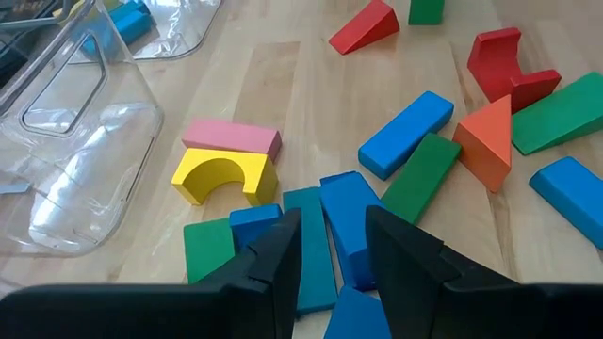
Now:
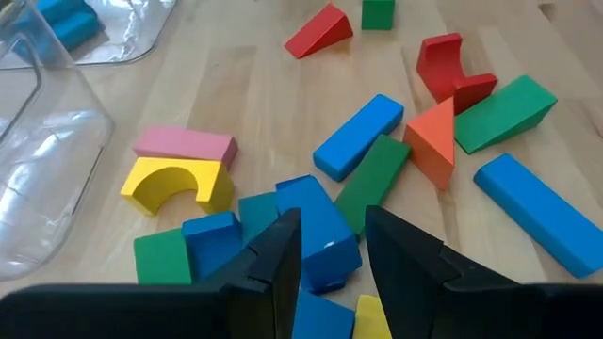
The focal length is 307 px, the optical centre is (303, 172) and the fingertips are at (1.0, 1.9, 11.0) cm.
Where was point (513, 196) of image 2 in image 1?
[577, 202]
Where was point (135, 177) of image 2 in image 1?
[184, 167]
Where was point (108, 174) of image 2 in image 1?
[159, 163]
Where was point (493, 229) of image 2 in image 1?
[550, 235]
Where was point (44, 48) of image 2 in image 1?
[107, 44]
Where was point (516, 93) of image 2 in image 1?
[582, 92]
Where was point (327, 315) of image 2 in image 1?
[370, 312]
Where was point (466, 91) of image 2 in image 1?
[525, 89]
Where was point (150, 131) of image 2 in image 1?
[198, 123]
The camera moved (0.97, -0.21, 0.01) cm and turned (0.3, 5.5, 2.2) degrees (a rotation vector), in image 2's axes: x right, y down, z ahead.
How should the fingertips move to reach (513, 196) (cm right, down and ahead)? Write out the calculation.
Same point in image 1: (577, 202)
Lens distortion: small
With the camera's turn undone = (577, 202) rotated by (-0.3, -5.5, -2.2) degrees = (529, 192)
Parallax in x = 529 - 513 = 16 px
Pixels from centre = 529 - 303 = 226 px
Depth = (focal length * move right - pixels from centre * move ahead) / parallax = (307 * 0.97 - 226 * 0.01) / 16 = (297.79 - 2.26) / 16 = 295.53 / 16 = 18.5 cm
Right of the camera ≈ 12.8 cm
Down from the camera ≈ 1.4 cm
Offset = (right, down, depth) - fingertips = (12.8, 1.4, 18.5) - (1.0, 1.9, 11.0) = (11.8, -0.5, 7.5) cm
Is that point where the fingertips would close? no
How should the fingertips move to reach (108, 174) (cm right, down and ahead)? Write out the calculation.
Same point in image 1: (159, 163)
Lens distortion: small, but the parallax is too slight for a reliable depth
Depth by eye ≈ 23.0 cm
Right of the camera ≈ -14.8 cm
Down from the camera ≈ 0.1 cm
Offset = (right, down, depth) - fingertips = (-14.8, 0.1, 23.0) - (1.0, 1.9, 11.0) = (-15.8, -1.8, 12.0) cm
Is that point where the fingertips would close? no
